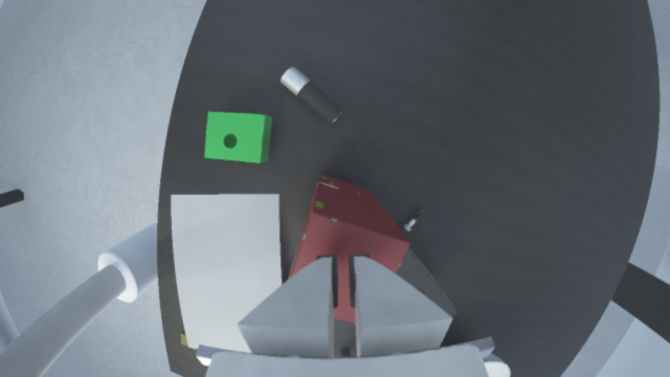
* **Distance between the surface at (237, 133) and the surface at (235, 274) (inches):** 6.4
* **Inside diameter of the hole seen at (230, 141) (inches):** 0.6
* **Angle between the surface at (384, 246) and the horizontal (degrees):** 0
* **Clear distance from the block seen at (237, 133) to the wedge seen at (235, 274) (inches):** 1.5
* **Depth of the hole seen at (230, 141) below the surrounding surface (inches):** 0.6
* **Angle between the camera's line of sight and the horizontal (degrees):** 79
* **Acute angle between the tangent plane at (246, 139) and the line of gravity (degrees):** 90
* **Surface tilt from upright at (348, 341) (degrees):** 89
